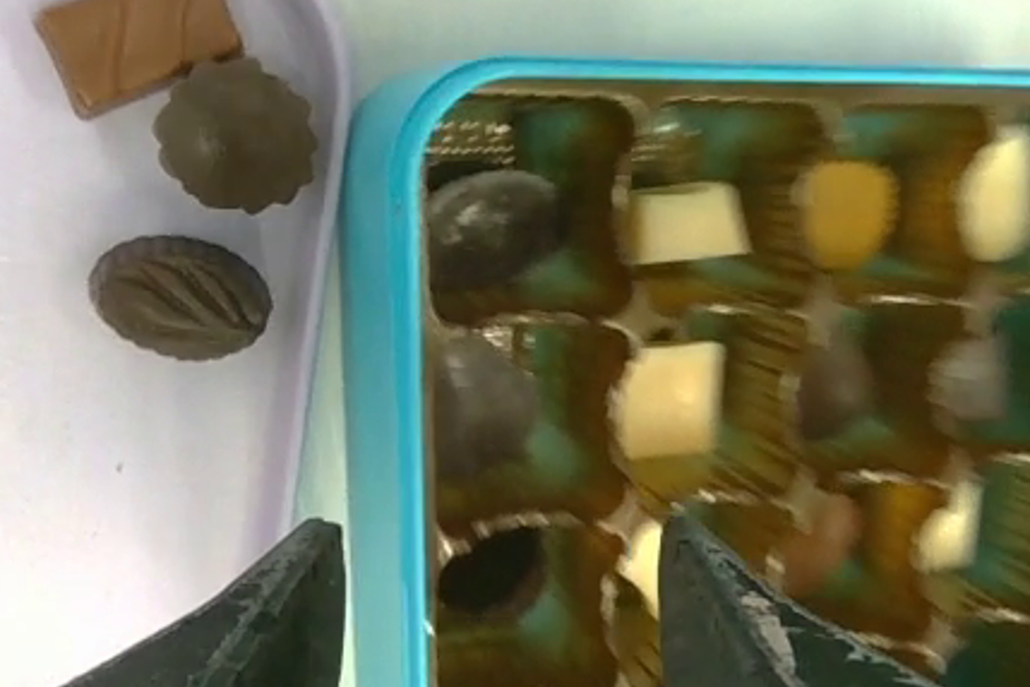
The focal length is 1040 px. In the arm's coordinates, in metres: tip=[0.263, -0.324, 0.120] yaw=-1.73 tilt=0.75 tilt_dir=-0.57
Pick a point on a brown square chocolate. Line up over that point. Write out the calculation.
Brown square chocolate: at (126, 34)
Where the gripper would land: (419, 465)
Error right in the image ≈ -0.045 m
Error up in the image ≈ 0.078 m
Image right, in the arm's axes = (cos(yaw), sin(yaw)) = (cos(-1.73), sin(-1.73)) = (-0.159, -0.987)
Image up, in the arm's axes = (-sin(yaw), cos(yaw)) = (0.987, -0.159)
Move = error right · image right + error up · image up = -0.045 · (-0.159, -0.987) + 0.078 · (0.987, -0.159) = (0.084, 0.032) m
Goal = tip + move = (0.263, -0.324) + (0.084, 0.032) = (0.347, -0.292) m
Length of the move = √(0.084² + 0.032²) = 0.090 m
Lined up before moving (within 0.02 m)? 0.090 ≥ 0.02, so no
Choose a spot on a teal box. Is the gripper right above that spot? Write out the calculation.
Teal box: at (529, 676)
Where the gripper would land: (419, 465)
Error right in the image ≈ 0.029 m
Error up in the image ≈ -0.057 m
Image right, in the arm's axes = (cos(yaw), sin(yaw)) = (cos(-1.73), sin(-1.73)) = (-0.159, -0.987)
Image up, in the arm's axes = (-sin(yaw), cos(yaw)) = (0.987, -0.159)
Move = error right · image right + error up · image up = 0.029 · (-0.159, -0.987) + (-0.057) · (0.987, -0.159) = (-0.061, -0.020) m
Goal = tip + move = (0.263, -0.324) + (-0.061, -0.020) = (0.202, -0.344) m
Length of the move = √((-0.061)² + (-0.020)²) = 0.064 m
Lined up (within 0.02 m)? 0.064 ≥ 0.02, so no
